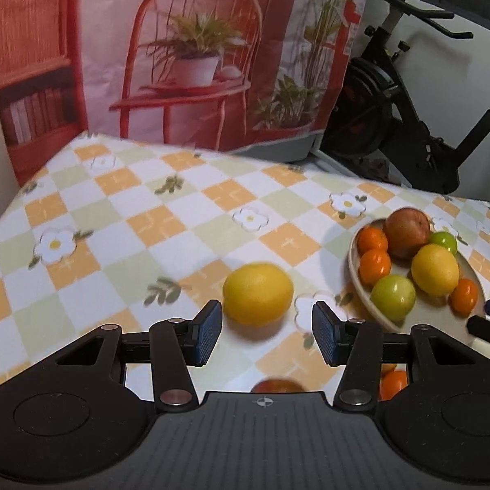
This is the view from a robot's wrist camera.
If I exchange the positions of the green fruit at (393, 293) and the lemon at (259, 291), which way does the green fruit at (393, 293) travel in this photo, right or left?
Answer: left
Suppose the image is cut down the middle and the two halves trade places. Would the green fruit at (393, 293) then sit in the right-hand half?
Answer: no
